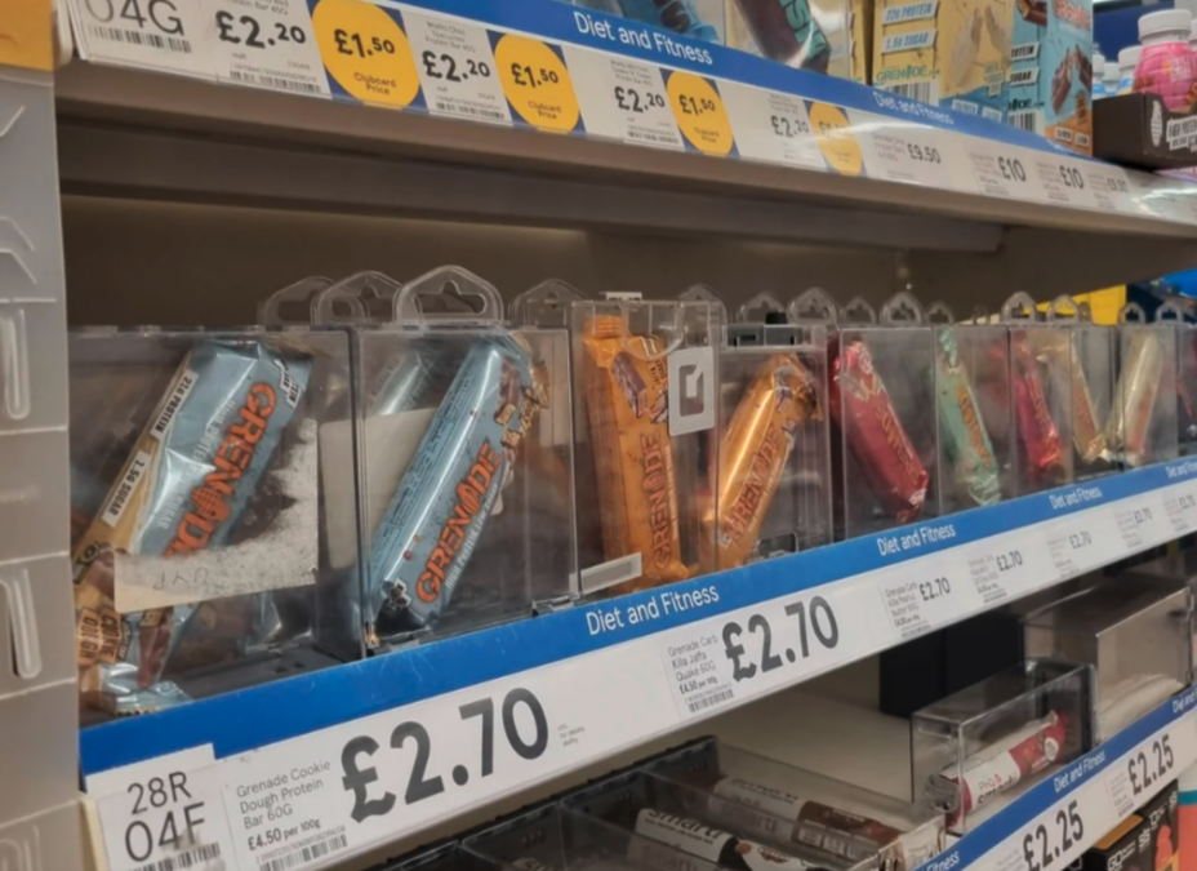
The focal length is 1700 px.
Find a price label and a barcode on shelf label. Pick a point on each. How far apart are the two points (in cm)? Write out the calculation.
Price label: at (622, 98), depth ≈ 76.5 cm
Barcode on shelf label: at (141, 39), depth ≈ 60.4 cm
Offset in the image plane ≈ 17.3 cm
Depth offset = 76.5 - 60.4 = 16.1 cm
Total distance = √(offset in the image plane² + depth offset²) = √(17.3² + 16.1²) = 23.6 cm
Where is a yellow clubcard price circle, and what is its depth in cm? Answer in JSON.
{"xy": [537, 83], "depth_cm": 73.1}
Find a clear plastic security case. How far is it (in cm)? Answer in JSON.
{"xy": [205, 510], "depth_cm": 66.5}
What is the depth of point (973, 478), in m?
1.040
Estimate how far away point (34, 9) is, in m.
0.565
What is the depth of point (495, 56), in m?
0.718
